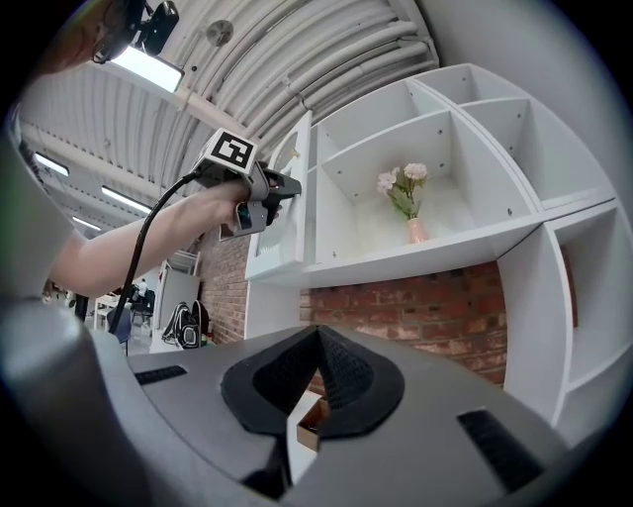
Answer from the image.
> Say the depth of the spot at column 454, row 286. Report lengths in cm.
Around 35.5 cm.
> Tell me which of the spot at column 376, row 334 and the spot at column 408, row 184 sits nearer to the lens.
The spot at column 408, row 184.
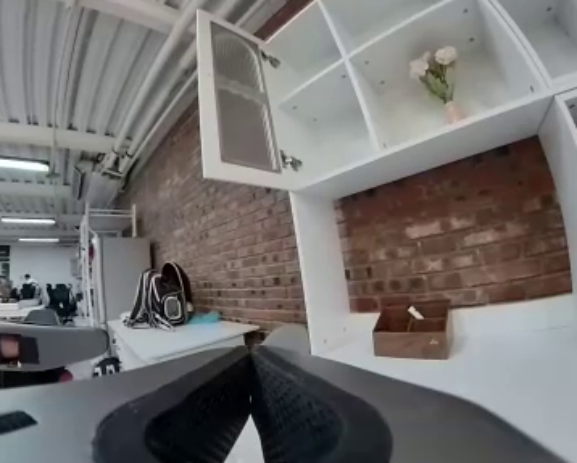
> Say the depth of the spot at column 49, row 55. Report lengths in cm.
Around 115.0 cm.
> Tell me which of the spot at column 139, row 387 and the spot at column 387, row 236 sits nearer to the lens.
The spot at column 139, row 387.
